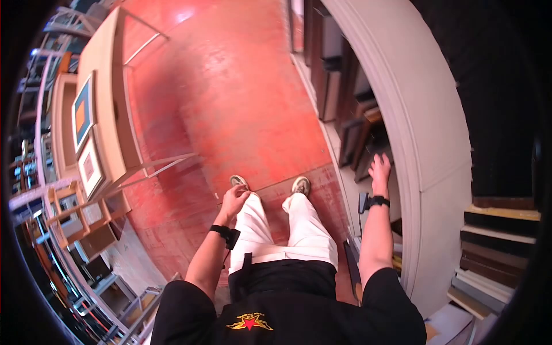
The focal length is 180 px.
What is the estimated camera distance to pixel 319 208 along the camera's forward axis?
1331mm

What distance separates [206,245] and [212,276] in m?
0.083

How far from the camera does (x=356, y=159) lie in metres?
0.854

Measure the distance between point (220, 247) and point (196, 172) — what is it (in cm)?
108.3

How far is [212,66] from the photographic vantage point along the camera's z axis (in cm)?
119.8

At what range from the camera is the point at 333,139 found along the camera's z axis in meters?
1.043

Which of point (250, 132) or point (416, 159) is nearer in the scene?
point (416, 159)

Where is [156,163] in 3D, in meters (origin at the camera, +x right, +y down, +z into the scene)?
(-1.110, -0.031, 1.386)

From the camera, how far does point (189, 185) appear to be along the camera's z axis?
1.390 metres

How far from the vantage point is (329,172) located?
49.43 inches

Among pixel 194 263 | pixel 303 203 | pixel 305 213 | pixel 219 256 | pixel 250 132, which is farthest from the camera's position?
pixel 250 132

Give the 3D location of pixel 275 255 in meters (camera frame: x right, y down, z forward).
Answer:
(-0.002, 0.303, 0.555)

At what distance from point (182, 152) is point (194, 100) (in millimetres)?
442

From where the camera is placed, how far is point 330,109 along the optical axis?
810 millimetres

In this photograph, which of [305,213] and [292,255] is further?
[305,213]

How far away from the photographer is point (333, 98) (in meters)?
0.709

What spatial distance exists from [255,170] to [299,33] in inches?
37.91

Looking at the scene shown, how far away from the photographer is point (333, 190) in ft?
4.171

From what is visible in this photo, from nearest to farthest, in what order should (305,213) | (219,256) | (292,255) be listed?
(219,256) → (292,255) → (305,213)

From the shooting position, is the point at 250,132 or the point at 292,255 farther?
the point at 250,132

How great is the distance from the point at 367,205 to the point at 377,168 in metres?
0.132

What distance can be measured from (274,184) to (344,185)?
20.05 inches

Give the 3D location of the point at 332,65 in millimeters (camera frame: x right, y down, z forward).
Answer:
(198, -354, 520)
